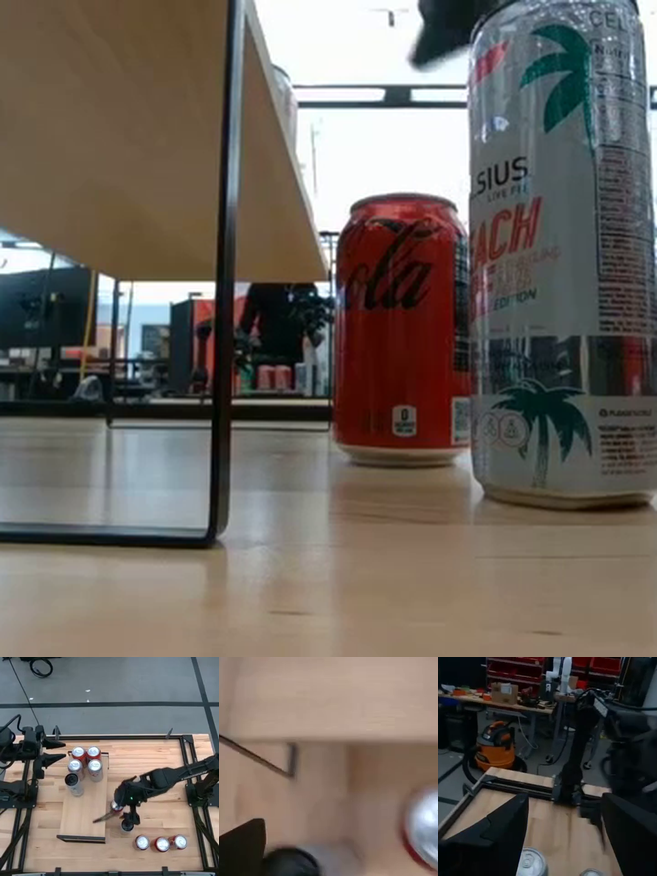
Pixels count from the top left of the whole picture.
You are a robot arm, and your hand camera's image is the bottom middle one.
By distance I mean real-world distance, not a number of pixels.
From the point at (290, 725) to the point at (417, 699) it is 0.086 metres.
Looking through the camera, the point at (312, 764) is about 0.341 metres away.
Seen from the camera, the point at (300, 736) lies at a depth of 0.199 metres.
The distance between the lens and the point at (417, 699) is 0.184 metres.
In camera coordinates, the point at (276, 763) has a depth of 0.352 metres.
